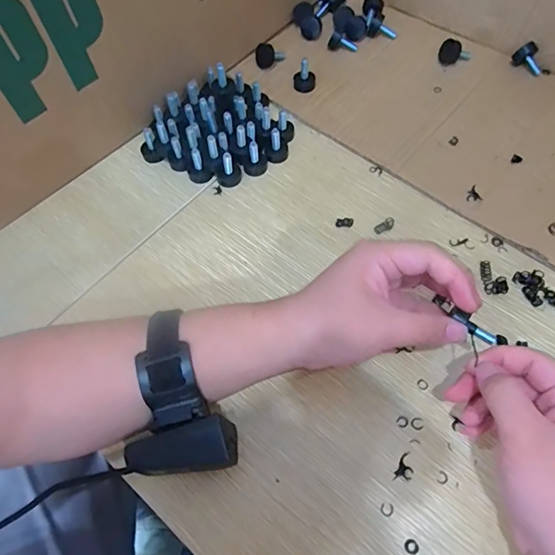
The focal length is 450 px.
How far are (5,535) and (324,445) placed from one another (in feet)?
1.02

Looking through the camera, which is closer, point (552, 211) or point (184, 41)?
point (552, 211)

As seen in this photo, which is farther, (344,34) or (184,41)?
(344,34)

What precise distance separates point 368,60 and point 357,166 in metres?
0.16

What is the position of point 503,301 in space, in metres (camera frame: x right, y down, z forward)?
(0.189, 0.020, 0.373)

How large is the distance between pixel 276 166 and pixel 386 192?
0.11 meters

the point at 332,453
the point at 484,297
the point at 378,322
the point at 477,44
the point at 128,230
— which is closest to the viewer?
the point at 378,322

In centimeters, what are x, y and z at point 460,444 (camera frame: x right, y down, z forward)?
(13.3, 12.1, 32.2)

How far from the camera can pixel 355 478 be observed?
0.31 meters

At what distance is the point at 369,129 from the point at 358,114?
0.088 ft

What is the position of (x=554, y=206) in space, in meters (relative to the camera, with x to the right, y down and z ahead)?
(0.255, -0.065, 0.409)

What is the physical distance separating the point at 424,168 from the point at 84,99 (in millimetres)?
328

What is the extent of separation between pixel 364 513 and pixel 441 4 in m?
0.55

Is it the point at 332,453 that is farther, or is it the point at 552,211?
the point at 552,211

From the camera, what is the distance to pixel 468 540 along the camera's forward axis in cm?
29.6

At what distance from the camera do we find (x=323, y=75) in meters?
0.52

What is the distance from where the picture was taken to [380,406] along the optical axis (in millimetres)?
336

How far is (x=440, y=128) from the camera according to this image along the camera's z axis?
0.46 m

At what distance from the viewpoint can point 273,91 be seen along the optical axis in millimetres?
502

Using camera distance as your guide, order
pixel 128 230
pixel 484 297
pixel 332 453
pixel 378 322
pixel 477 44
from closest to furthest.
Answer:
pixel 378 322 < pixel 332 453 < pixel 484 297 < pixel 128 230 < pixel 477 44

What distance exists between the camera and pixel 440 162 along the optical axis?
440 mm

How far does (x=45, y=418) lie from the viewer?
0.28 m

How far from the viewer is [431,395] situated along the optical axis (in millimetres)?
340
